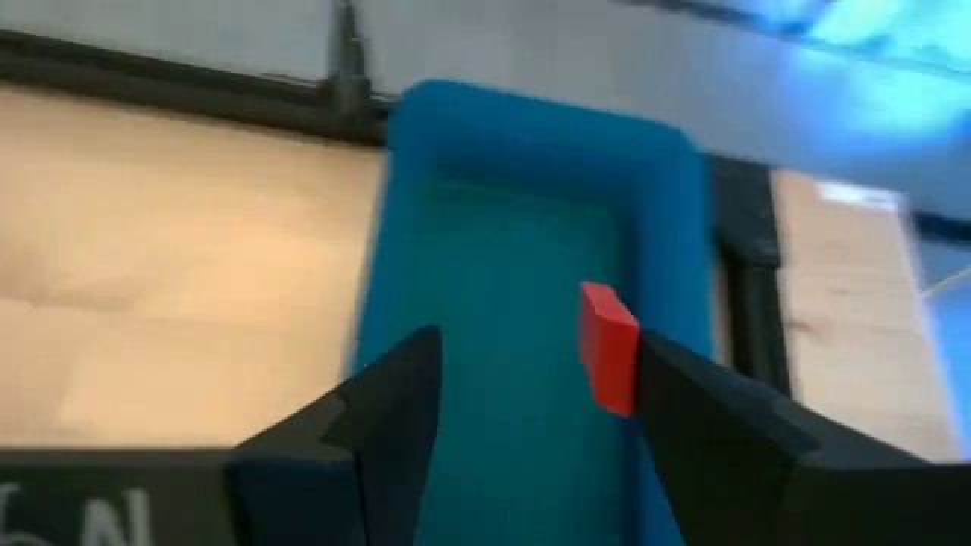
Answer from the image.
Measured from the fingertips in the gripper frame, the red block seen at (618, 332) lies 1.7 centimeters right, 0.9 centimeters up and 0.6 centimeters back.
